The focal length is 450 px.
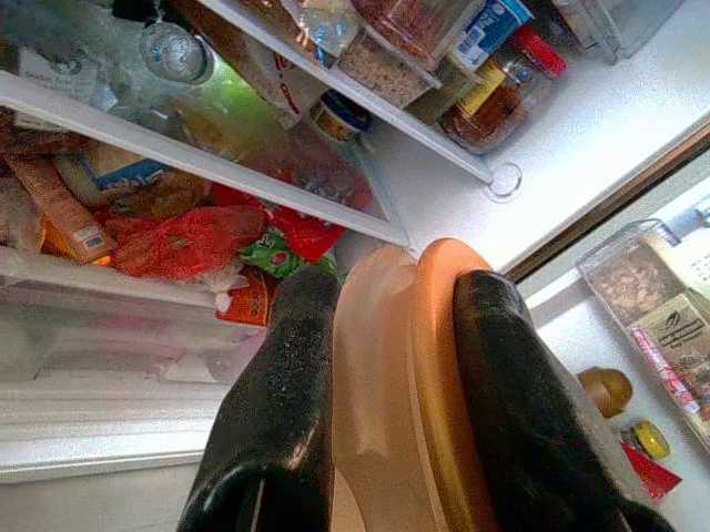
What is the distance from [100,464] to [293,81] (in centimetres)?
60.9

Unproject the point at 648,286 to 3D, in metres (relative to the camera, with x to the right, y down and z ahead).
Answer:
(0.241, 0.017, 0.380)

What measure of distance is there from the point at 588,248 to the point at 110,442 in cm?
70.4

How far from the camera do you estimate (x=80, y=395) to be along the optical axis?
666 mm

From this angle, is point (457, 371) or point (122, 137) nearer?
point (457, 371)

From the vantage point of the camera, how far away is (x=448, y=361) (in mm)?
72

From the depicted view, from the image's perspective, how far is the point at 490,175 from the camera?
0.58 meters

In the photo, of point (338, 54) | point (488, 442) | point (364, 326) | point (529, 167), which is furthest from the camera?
point (529, 167)

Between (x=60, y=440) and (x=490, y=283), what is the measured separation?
28.94 inches

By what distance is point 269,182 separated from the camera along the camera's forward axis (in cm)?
49.6

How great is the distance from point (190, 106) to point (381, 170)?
0.976 feet

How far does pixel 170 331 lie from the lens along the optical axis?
2.159 ft

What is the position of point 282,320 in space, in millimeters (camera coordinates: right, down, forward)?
(-14, 9, 78)

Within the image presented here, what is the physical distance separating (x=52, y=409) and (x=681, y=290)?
770 mm

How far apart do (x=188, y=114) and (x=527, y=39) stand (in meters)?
0.40

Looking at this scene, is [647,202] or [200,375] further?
[200,375]

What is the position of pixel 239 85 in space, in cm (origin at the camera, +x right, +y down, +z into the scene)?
(-16.8, -24.7, 61.6)

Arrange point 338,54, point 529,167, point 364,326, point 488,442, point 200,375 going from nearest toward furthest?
point 488,442, point 364,326, point 338,54, point 529,167, point 200,375

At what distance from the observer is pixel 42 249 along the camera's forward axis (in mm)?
486

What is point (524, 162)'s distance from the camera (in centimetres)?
56.5

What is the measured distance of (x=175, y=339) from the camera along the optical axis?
679 mm

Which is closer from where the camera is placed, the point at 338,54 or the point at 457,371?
the point at 457,371

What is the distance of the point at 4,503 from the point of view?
604 millimetres
